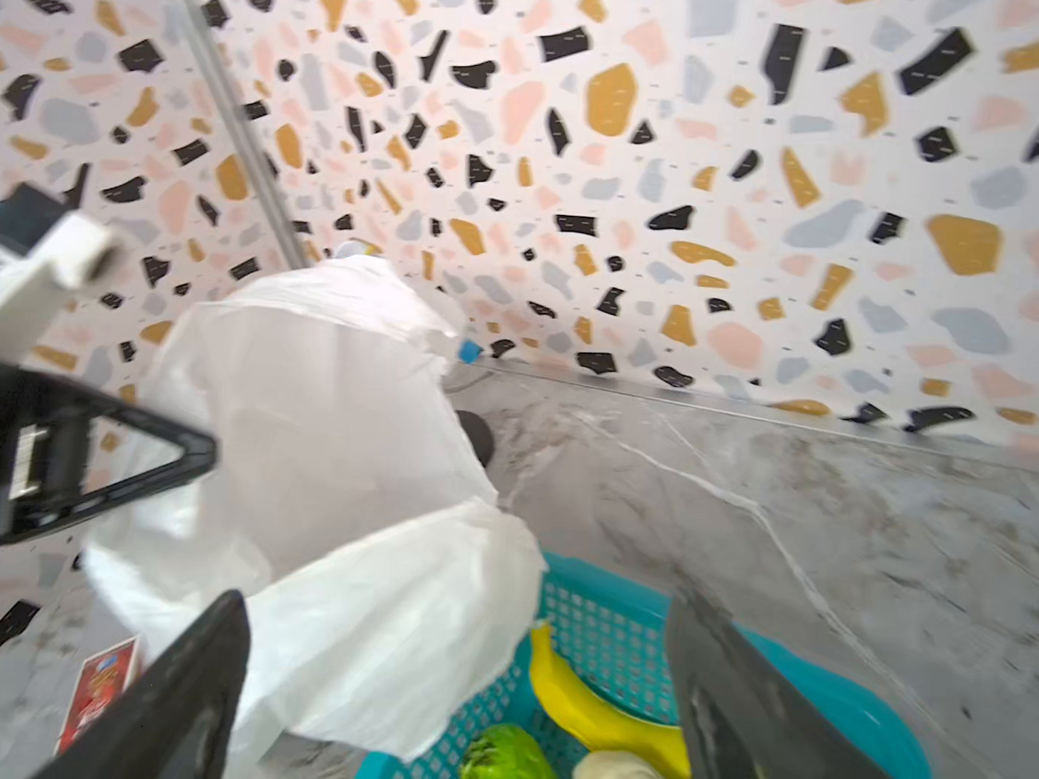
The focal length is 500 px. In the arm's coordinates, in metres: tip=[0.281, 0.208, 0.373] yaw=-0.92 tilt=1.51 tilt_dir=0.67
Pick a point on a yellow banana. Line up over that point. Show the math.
Yellow banana: pixel (571, 702)
Going straight down, the gripper lands: below the picture
Error right in the picture ≈ 0.006 m
Error up in the picture ≈ 0.126 m
Picture right, in the arm's axes = (cos(yaw), sin(yaw)) = (cos(-0.92), sin(-0.92)) = (0.606, -0.796)
Picture up, in the arm's axes = (-sin(yaw), cos(yaw)) = (0.796, 0.606)
Move = error right · picture right + error up · picture up = 0.006 · (0.606, -0.796) + 0.126 · (0.796, 0.606) = (0.104, 0.072) m
Goal = tip + move = (0.281, 0.208) + (0.104, 0.072) = (0.385, 0.280) m
Distance to move = √(0.104² + 0.072²) = 0.126 m
Lined up before moving (within 0.02 m)? 0.126 ≥ 0.02, so no
